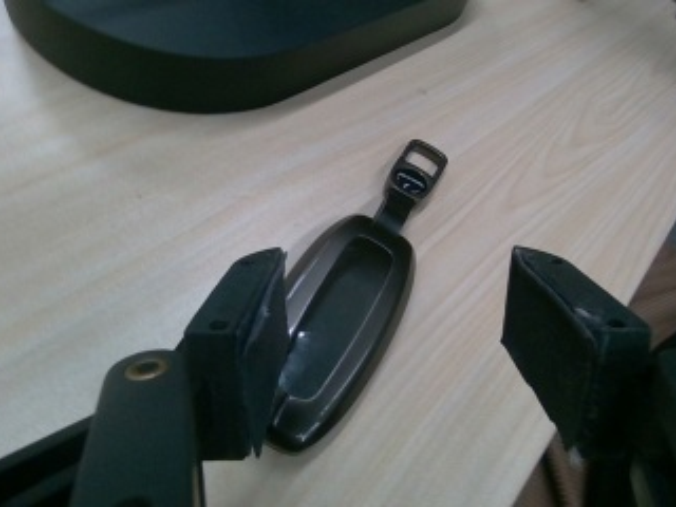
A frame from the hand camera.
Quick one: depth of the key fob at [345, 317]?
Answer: Somewhere near 15.8 centimetres.
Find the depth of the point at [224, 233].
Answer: Around 17.3 centimetres.
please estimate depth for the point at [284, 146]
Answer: That's 20.4 centimetres.
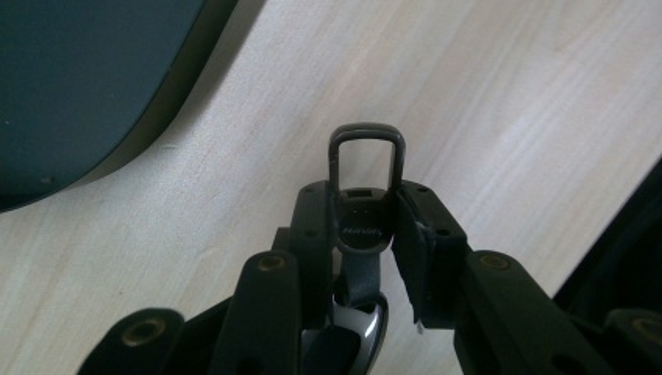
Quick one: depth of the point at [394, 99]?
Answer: Somewhere near 13.2 centimetres.
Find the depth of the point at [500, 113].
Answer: Around 13.8 centimetres.
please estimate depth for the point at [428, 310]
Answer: That's 7.7 centimetres.
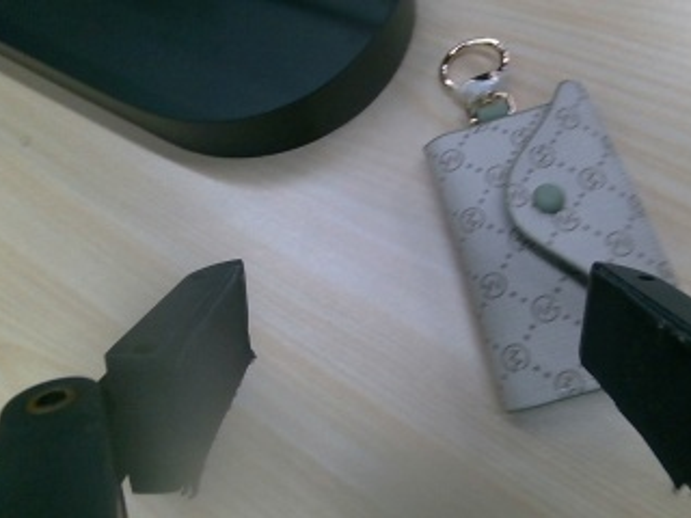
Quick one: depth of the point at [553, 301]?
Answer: Somewhere near 14.8 centimetres.
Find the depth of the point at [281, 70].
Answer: Around 21.6 centimetres.
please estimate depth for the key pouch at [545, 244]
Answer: That's 14.6 centimetres.
